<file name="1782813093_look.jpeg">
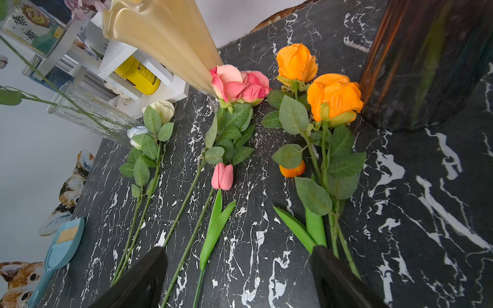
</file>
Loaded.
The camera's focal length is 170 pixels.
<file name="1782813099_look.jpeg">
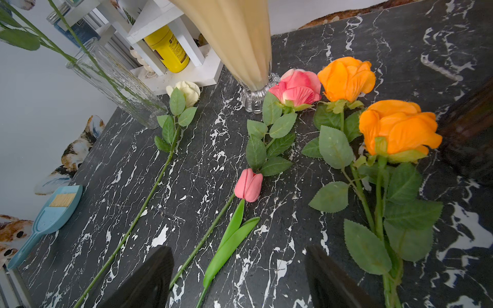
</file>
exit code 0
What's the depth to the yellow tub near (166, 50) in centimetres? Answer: 46.4
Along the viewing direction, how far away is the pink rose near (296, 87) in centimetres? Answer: 27.1
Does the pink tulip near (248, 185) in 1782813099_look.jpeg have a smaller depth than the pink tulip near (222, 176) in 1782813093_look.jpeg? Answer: yes
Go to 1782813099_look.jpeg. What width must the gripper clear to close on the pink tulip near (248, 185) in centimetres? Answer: 3.5
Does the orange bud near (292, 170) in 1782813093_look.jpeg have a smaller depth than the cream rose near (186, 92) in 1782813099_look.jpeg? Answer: yes
